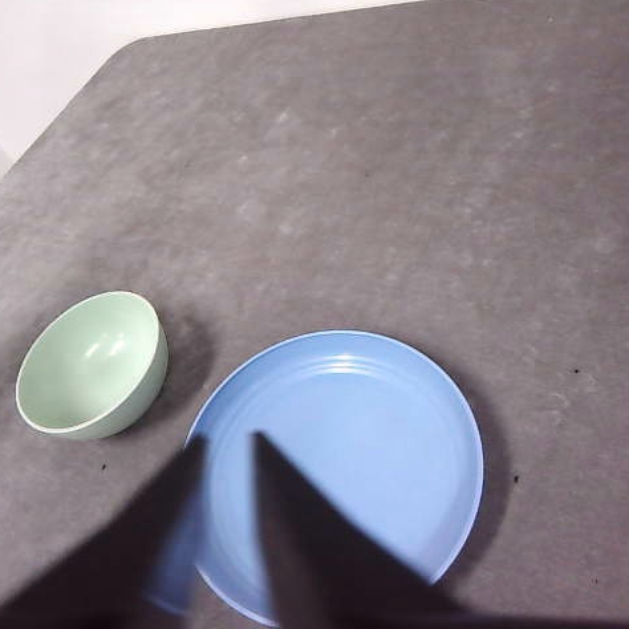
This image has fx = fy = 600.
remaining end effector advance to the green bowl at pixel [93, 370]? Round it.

39 cm

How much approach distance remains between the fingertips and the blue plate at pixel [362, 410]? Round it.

26 cm

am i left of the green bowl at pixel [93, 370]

No

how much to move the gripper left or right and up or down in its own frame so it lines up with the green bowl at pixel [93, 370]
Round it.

Left 12 cm; down 18 cm

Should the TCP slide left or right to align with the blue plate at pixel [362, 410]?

Right

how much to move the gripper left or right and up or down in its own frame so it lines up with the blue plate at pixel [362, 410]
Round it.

Right 9 cm; down 14 cm

